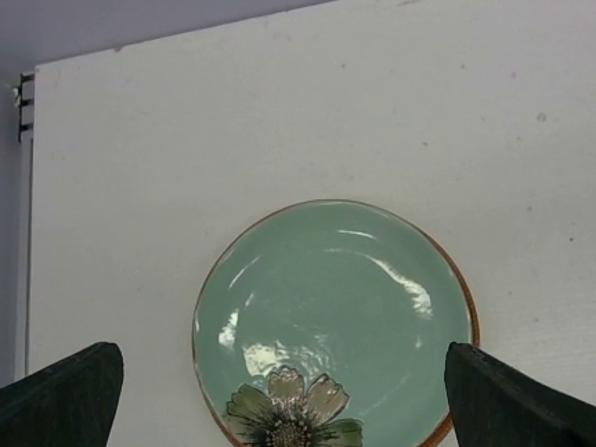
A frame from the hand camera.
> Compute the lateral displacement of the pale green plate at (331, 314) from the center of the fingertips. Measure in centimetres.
Right by 2.8 centimetres
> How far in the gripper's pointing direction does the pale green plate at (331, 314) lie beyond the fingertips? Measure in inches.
Approx. 6.4 inches
